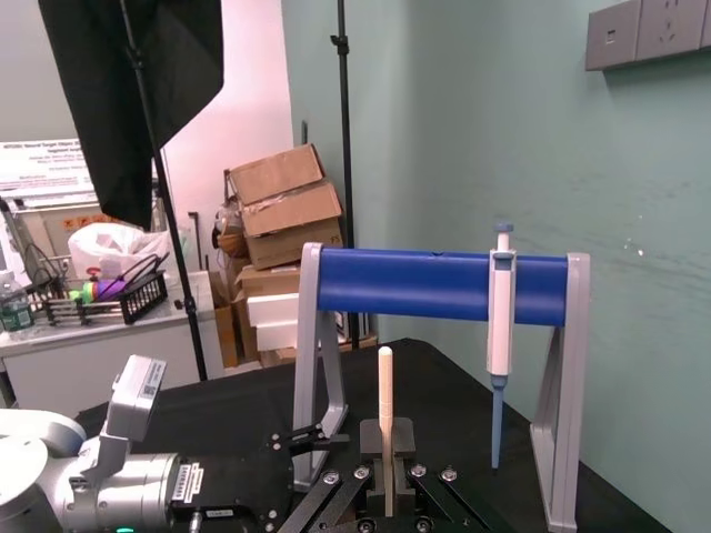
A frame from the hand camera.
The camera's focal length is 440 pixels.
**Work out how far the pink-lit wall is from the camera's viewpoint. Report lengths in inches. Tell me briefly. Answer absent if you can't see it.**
99 inches or so.

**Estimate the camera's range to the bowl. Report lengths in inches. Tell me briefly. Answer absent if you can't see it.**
absent

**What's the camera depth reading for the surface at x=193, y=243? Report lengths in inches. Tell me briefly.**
It's roughly 101 inches from the lens.

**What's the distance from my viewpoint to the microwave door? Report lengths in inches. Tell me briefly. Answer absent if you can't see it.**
absent

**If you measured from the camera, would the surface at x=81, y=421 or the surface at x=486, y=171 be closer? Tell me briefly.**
It's the surface at x=81, y=421.

